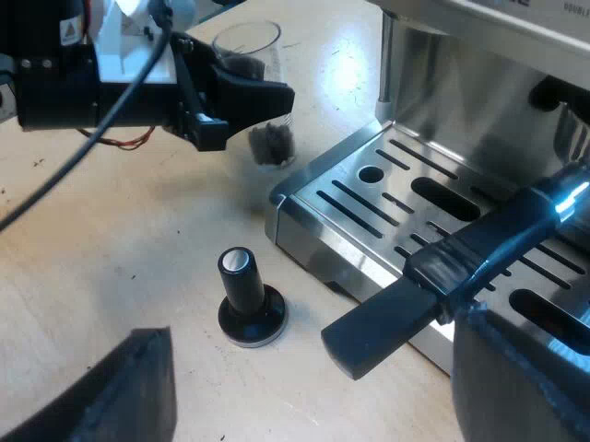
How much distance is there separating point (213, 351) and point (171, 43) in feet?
0.714

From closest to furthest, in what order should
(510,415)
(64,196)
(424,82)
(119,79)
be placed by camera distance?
(510,415)
(119,79)
(424,82)
(64,196)

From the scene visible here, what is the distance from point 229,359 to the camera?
15.74 inches

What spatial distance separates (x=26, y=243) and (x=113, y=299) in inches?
4.56

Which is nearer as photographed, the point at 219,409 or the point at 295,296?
the point at 219,409

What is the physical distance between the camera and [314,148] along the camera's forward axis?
54.4 centimetres

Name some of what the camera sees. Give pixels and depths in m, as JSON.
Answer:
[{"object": "steel espresso machine", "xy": [461, 110], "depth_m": 0.401}]

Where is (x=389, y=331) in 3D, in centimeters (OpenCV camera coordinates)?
(3.4, 4.0, 22.1)

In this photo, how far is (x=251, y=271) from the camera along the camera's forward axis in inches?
14.47

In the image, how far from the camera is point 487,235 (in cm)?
24.5

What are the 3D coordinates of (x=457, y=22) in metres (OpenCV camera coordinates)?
(0.060, -0.081, 0.221)

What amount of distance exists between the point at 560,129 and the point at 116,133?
453mm

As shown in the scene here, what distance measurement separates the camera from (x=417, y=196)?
0.409m

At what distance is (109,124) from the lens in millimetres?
361

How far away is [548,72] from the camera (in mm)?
202

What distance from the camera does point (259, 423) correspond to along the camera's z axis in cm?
36.6

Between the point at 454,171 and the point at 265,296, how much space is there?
0.551 ft

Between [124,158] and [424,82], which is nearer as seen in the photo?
[424,82]
